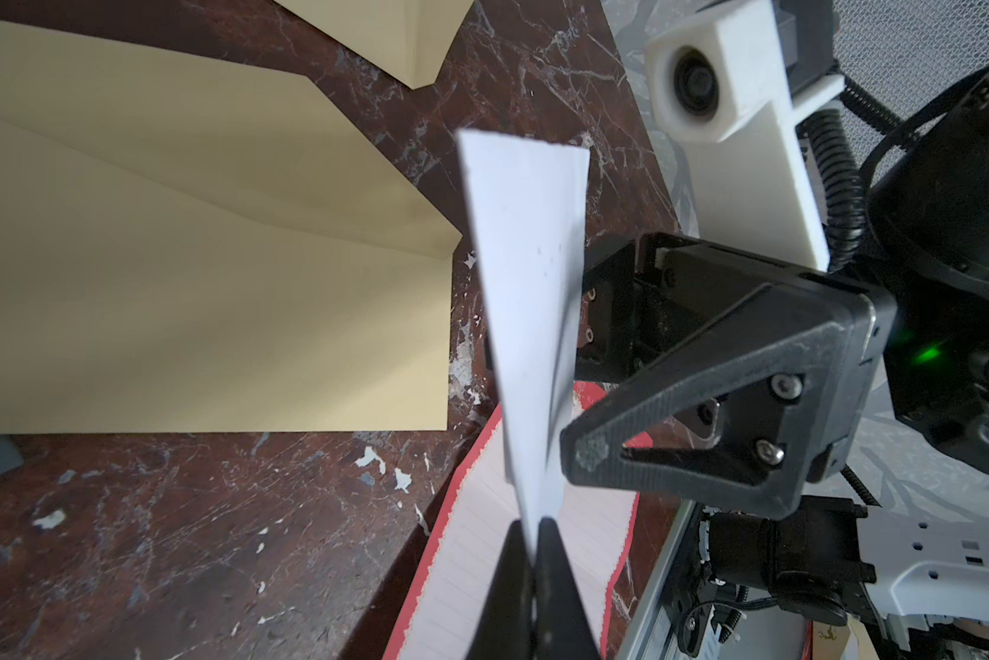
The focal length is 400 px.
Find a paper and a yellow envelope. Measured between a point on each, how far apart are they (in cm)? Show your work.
Paper: pixel (392, 7), depth ≈ 28.3 cm
Yellow envelope: pixel (214, 259), depth ≈ 18.1 cm
Offset across the image ≈ 18.5 cm
Depth offset = 28.3 - 18.1 = 10.2 cm
Total distance = sqrt(offset across the image^2 + depth offset^2) = sqrt(18.5^2 + 10.2^2) = 21.1 cm
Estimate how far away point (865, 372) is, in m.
0.121
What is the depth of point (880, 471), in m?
0.598
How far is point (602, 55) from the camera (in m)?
0.523
